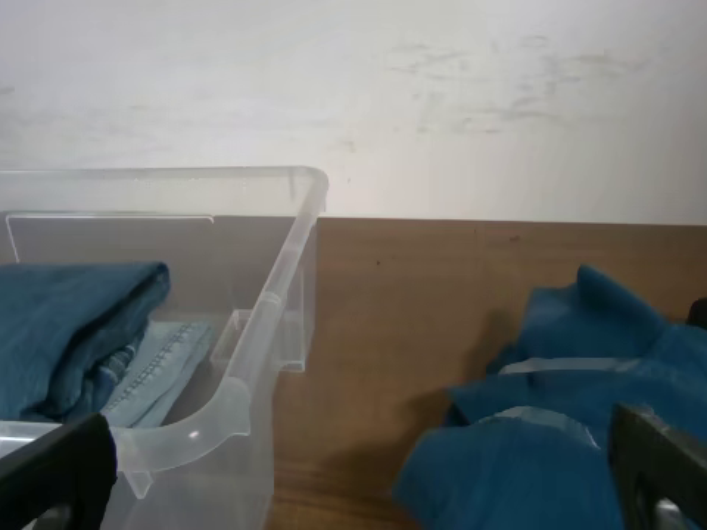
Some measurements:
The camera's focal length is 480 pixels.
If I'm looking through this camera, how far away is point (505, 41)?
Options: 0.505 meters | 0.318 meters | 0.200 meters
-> 0.505 meters
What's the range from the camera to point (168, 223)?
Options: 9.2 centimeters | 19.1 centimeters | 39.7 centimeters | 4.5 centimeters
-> 39.7 centimeters
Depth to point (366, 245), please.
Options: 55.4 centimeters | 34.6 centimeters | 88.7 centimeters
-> 55.4 centimeters
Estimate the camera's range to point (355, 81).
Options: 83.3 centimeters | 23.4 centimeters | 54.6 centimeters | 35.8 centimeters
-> 54.6 centimeters
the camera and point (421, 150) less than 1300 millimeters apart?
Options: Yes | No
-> Yes
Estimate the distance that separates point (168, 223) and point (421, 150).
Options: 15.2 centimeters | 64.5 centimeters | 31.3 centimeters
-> 31.3 centimeters
